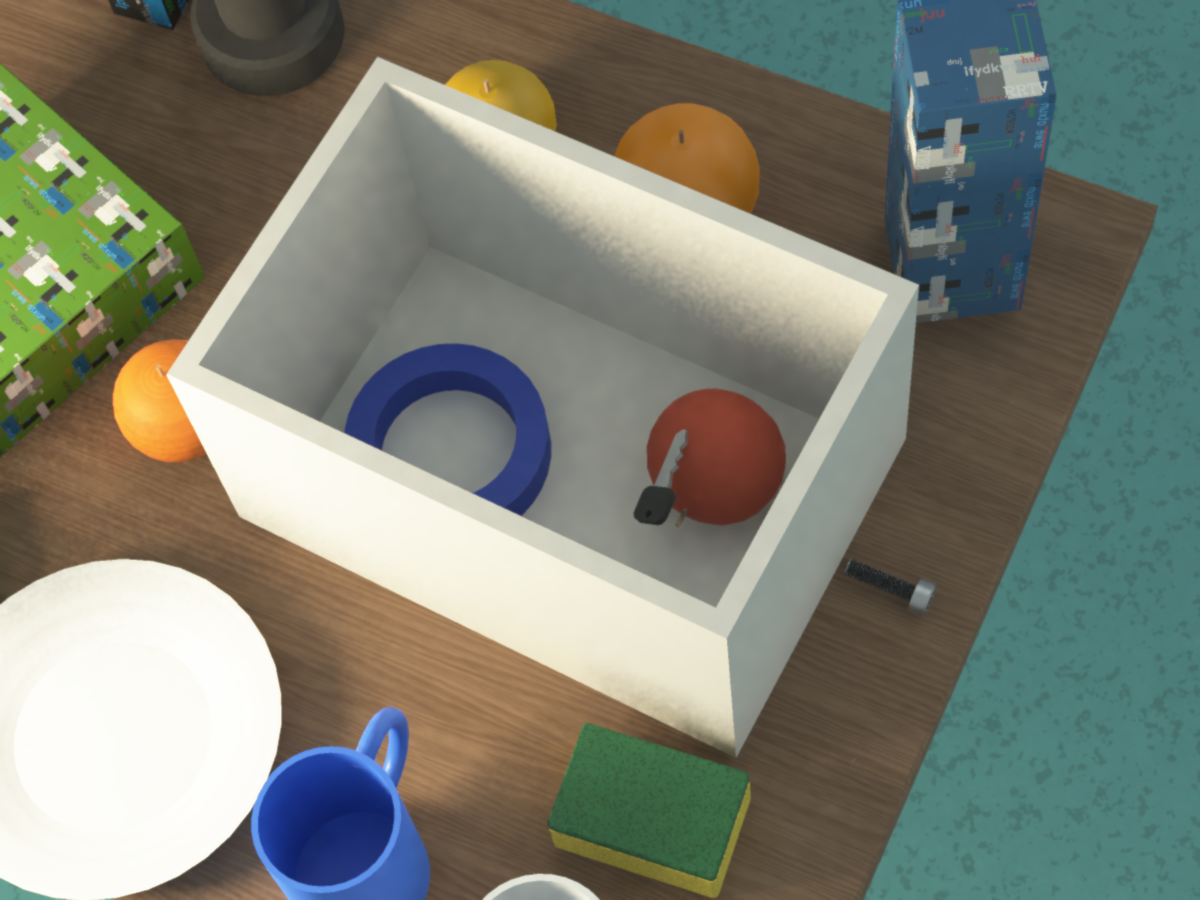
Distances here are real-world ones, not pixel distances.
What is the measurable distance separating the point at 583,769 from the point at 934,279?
32.2 cm

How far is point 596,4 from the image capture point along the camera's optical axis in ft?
8.421

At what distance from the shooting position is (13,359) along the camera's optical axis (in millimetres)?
1322

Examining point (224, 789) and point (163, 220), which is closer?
point (224, 789)

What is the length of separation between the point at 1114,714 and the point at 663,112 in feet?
3.410

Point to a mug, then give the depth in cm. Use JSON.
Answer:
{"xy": [343, 822], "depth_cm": 126.0}

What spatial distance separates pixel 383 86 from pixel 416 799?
14.22 inches

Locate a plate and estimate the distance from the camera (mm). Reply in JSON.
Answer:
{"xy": [127, 727], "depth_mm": 1290}

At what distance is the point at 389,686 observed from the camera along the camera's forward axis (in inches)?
50.93

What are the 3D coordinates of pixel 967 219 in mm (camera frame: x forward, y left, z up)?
(1264, -187, 117)

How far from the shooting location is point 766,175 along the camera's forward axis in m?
1.408

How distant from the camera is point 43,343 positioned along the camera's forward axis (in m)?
1.326

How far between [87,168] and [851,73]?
127.7 cm

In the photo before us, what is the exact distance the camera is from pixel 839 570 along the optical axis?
130.2cm

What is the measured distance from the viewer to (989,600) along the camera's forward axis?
130.0 cm

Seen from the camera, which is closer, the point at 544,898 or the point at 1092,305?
the point at 544,898

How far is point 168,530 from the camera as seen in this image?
1341 millimetres

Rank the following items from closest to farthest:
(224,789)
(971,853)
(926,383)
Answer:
1. (224,789)
2. (926,383)
3. (971,853)

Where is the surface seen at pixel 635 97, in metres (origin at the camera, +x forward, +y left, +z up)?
(1.436, -0.021, 0.204)
